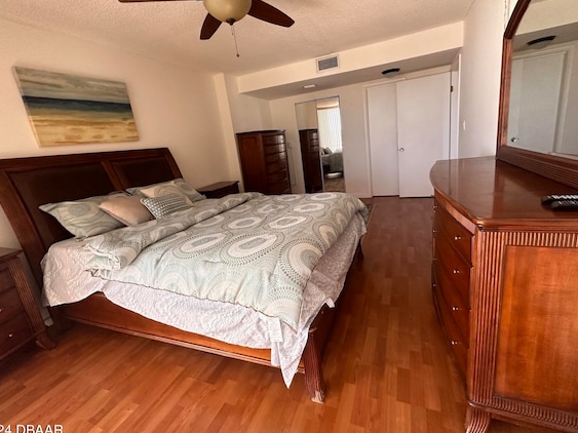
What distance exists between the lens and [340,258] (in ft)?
5.53

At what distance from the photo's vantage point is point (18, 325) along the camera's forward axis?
176cm

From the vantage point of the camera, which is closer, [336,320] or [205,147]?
[336,320]

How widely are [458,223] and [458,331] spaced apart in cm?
48

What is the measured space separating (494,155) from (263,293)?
2.05 metres

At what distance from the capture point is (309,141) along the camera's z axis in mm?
5526

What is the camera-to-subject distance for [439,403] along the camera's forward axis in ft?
4.02

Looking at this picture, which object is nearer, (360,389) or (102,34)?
(360,389)

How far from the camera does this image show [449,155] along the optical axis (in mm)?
4152

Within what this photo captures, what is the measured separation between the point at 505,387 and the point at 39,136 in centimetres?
322

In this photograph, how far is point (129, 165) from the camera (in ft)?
8.79

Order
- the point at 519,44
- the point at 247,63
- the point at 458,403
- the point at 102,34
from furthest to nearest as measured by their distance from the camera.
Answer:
the point at 247,63, the point at 102,34, the point at 519,44, the point at 458,403

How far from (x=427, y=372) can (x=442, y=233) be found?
2.36 feet

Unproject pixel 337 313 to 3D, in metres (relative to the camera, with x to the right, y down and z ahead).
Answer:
(0.33, 0.66, 1.85)

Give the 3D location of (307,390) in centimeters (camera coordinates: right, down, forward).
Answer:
(9, 86, 137)

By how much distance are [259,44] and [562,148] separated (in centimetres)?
285

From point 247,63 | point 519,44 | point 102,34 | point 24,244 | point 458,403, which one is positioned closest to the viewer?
point 458,403

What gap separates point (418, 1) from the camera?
2.23 metres

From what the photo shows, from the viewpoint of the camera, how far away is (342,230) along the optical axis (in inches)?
71.2

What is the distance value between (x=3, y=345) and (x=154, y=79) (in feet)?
8.86

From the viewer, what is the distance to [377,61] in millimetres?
3213

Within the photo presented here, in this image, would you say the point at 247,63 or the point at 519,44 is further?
the point at 247,63

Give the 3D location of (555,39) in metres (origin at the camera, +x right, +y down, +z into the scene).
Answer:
(1.21, -0.81, 1.15)
